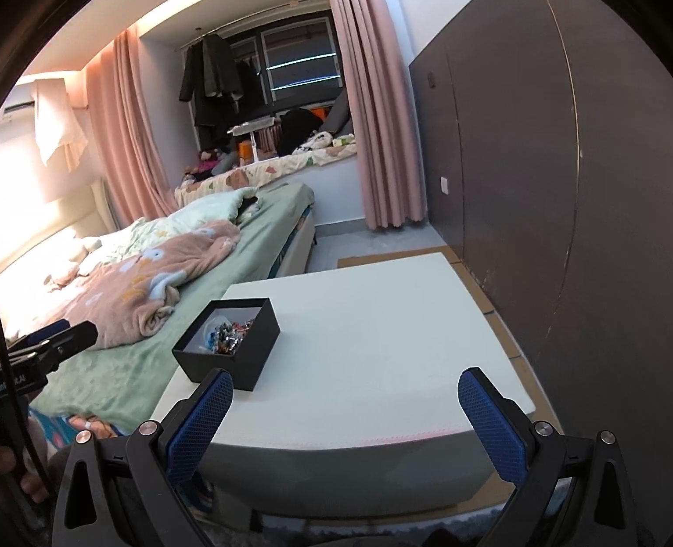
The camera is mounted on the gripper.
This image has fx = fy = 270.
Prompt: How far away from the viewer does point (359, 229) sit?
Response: 200.1cm

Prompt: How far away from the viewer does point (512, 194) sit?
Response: 69.8cm

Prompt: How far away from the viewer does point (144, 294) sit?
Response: 48.3cm

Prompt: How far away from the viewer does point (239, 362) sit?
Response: 27.3cm

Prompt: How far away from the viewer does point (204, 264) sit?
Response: 67.4cm

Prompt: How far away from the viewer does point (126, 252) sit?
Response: 104.2cm

